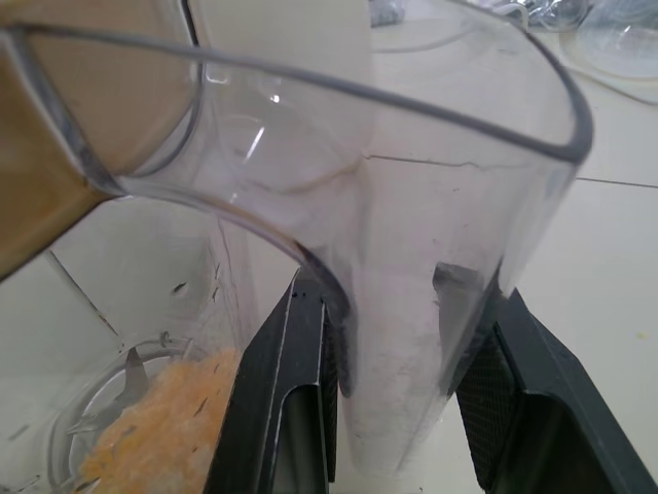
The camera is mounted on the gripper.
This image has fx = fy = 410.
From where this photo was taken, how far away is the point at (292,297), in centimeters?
7.3 cm
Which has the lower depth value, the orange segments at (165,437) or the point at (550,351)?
the point at (550,351)
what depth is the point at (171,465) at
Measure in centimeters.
11.7 cm
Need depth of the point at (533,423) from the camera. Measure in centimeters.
6.1 cm
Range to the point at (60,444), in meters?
0.136 m
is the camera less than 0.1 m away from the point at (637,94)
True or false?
false
